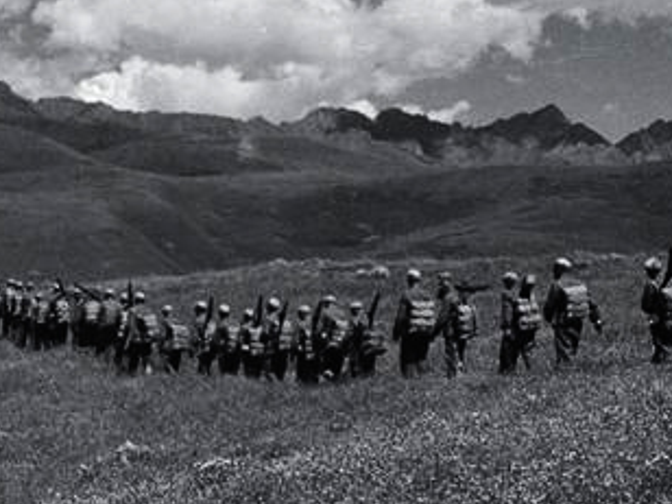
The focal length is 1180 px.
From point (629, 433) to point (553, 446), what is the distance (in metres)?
0.88

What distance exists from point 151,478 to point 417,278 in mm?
14011

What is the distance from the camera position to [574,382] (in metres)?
21.0

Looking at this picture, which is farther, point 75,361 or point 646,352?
point 75,361

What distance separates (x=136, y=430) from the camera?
25.9m

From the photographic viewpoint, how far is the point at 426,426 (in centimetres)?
1774

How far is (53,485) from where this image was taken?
19273 millimetres

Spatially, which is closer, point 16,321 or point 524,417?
point 524,417

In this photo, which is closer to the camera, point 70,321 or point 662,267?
point 662,267

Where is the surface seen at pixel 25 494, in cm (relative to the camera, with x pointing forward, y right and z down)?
(1867, -503, 394)

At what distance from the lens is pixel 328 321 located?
31599mm

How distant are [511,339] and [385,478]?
14.5 metres

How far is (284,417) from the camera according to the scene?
24672mm

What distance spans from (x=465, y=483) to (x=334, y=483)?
1.57 meters

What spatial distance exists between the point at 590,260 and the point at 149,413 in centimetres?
3150

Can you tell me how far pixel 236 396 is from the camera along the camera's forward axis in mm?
29942

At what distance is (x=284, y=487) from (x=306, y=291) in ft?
138

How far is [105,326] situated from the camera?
1525 inches

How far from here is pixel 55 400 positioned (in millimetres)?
30127

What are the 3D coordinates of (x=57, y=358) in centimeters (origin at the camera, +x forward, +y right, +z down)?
(3811, -919, 356)

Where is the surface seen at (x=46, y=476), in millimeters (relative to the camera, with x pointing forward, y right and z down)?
(20483, -5128, 4004)

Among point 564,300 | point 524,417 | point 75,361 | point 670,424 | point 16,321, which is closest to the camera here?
point 670,424

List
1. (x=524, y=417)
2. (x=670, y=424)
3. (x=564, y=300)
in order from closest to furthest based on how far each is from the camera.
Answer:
(x=670, y=424), (x=524, y=417), (x=564, y=300)
